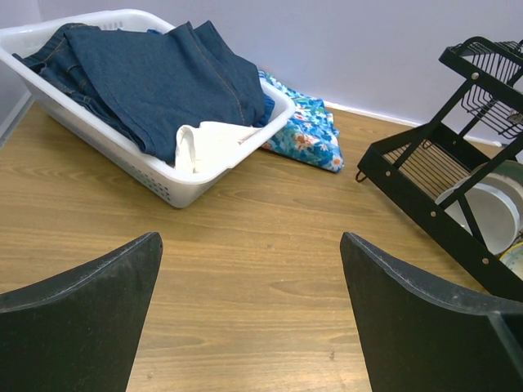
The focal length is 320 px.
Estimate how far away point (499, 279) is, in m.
0.450
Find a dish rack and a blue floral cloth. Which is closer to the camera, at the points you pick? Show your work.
Dish rack: at (422, 161), depth ≈ 70.1 cm
Blue floral cloth: at (307, 139), depth ≈ 54.2 cm
Compare the depths: 54.2 < 70.1
Closer: blue floral cloth
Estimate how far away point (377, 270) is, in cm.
10.3
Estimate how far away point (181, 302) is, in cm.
35.4
